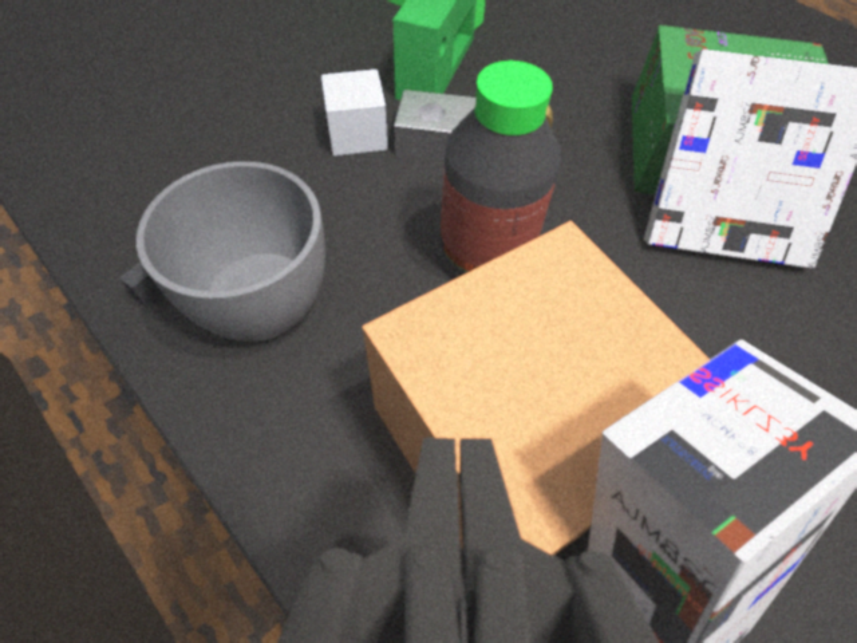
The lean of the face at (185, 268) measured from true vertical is 15°.
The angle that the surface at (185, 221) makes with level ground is 85°.
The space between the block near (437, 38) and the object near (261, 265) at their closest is 144 mm.
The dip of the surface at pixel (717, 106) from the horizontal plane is 54°.
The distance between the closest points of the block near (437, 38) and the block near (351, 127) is 21 mm.
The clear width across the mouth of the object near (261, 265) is 74 mm.
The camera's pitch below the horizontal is 58°.
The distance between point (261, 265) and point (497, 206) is 135 mm.
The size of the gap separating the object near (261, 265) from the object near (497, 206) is 60 mm.
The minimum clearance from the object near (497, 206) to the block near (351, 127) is 78 mm.
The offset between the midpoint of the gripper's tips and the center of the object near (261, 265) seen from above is 155 mm.
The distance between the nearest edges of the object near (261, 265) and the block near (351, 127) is 77 mm.
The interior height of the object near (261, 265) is 53 mm.
